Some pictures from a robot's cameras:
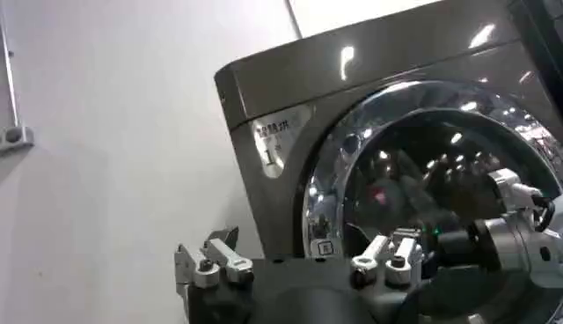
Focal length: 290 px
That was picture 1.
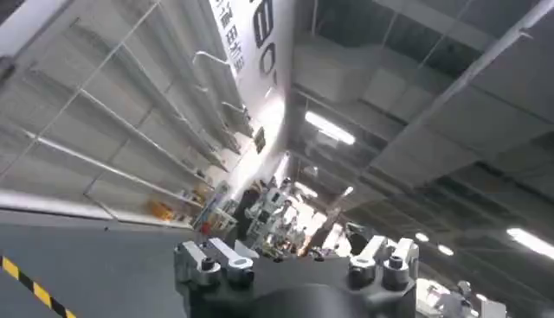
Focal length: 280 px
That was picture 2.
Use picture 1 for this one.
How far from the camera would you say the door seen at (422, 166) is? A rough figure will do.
About 62 cm.
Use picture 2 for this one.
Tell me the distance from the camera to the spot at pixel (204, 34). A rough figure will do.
Roughly 210 cm from the viewpoint.
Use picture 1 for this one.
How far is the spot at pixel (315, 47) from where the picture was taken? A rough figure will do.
About 61 cm.
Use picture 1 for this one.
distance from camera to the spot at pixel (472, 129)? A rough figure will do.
I'd estimate 60 cm.
